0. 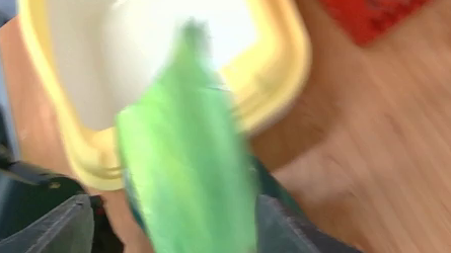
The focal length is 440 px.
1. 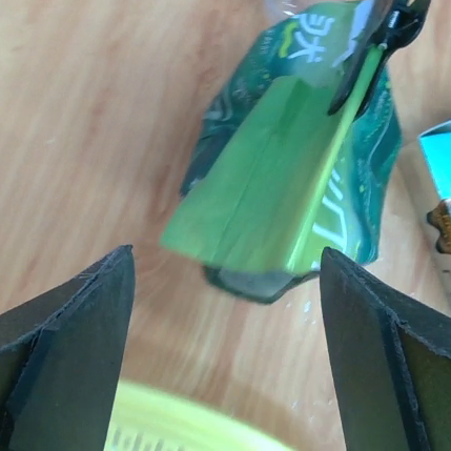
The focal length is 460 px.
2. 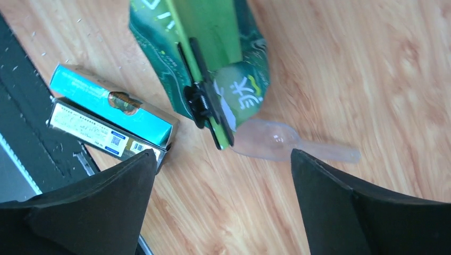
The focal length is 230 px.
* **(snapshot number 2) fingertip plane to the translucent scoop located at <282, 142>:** 14.3 cm
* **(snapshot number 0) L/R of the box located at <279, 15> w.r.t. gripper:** right
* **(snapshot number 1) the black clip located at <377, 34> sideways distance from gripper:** right by 7.4 cm
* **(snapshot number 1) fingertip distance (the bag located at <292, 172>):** 9.4 cm
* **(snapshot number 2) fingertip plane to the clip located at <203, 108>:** 4.8 cm
